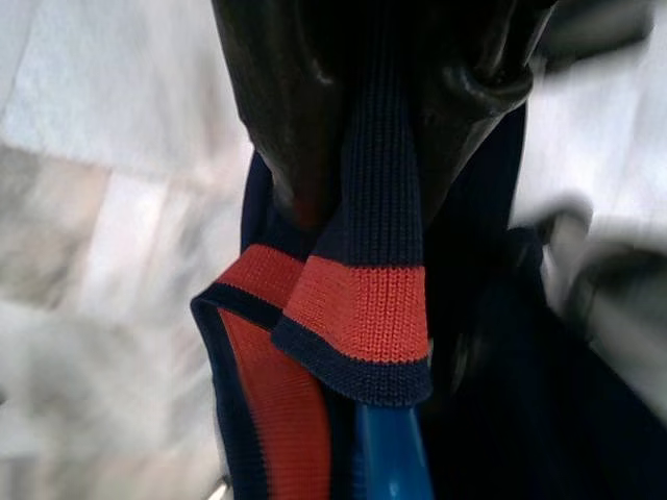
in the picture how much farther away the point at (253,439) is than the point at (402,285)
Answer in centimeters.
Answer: ~2.4 cm
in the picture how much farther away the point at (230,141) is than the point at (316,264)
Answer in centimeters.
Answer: ~64.7 cm
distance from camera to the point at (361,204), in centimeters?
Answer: ~6.3 cm
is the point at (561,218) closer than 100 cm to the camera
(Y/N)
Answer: Y
